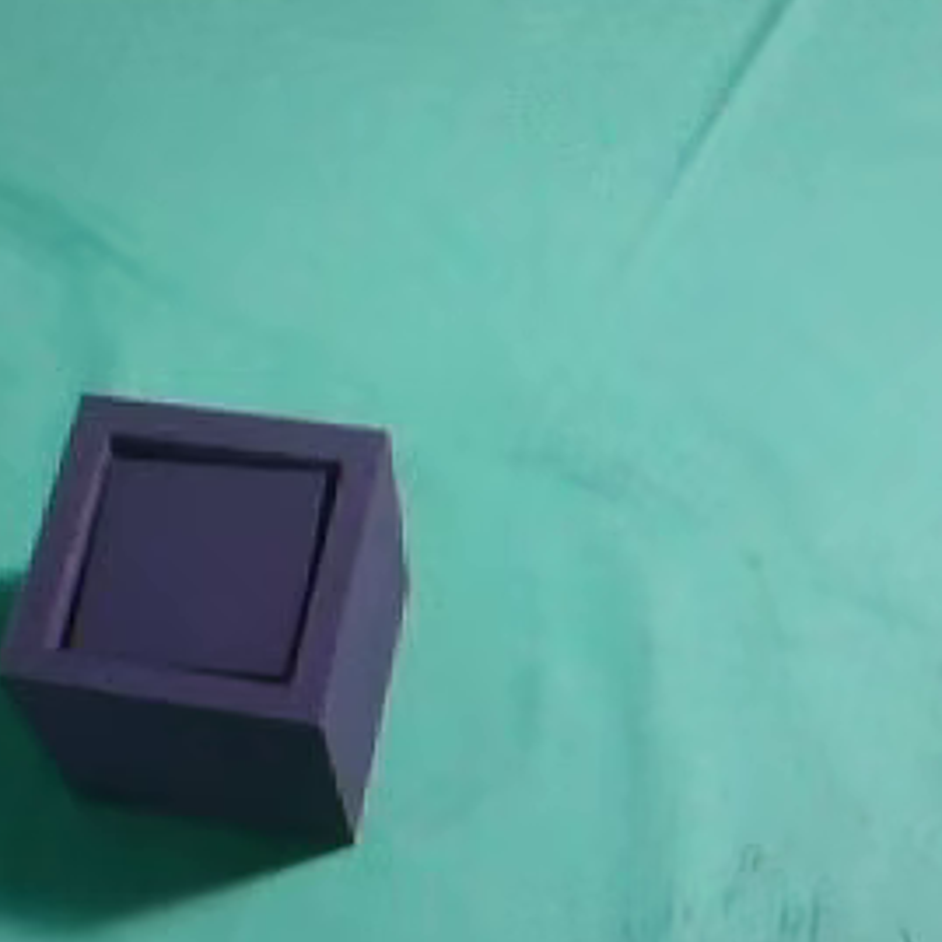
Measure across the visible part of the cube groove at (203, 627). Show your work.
Physical size ~ 10.7 cm
Edges: (170, 810), (242, 414)
Apparent size = sqrt((242 - 170)**2 + (810 - 414)**2) = 402 px
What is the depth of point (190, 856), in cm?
46.4
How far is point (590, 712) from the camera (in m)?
0.47
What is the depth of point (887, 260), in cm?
51.8
